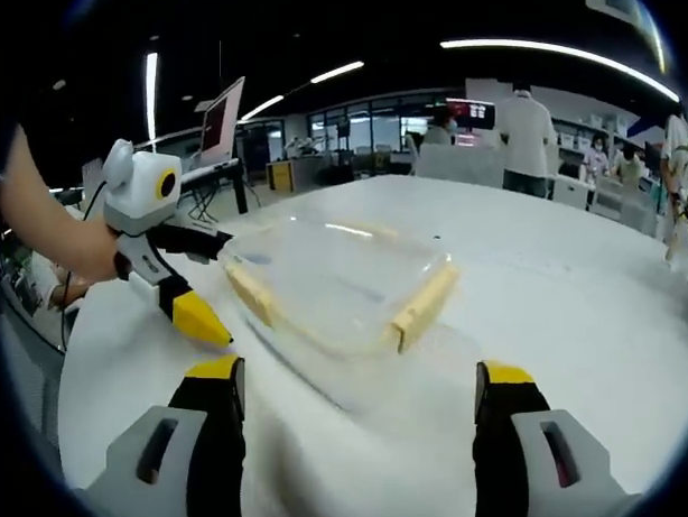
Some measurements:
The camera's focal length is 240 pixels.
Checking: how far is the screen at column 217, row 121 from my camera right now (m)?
0.6 meters.
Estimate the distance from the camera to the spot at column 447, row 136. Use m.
2.0 meters.
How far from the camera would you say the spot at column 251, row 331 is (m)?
0.2 meters.
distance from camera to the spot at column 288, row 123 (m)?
5.4 meters.
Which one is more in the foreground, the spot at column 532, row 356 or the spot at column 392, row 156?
The spot at column 532, row 356.
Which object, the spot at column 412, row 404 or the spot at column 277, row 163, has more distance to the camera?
The spot at column 277, row 163.
